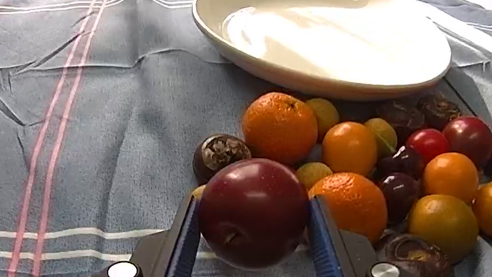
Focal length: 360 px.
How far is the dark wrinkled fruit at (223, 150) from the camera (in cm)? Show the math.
Actual size ≈ 3.2 cm
Edges: (193, 168), (242, 140)
Size in the image = √((242 - 193)² + (168 - 140)²) = 56 px
Depth = focal length × actual size / size in the image = 360 × 3.2 / 56 = 20.6 cm
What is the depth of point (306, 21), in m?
0.375
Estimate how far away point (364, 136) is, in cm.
20.2
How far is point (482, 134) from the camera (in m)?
0.210
